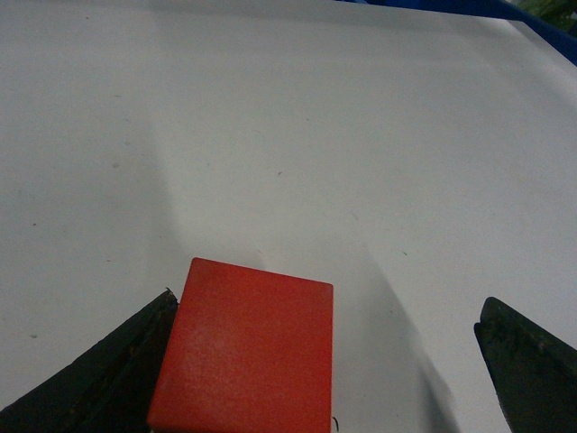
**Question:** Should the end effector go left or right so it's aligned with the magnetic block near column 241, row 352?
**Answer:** Left, no doubt.

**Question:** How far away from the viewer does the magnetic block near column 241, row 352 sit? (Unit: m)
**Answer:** That's 0.074m.

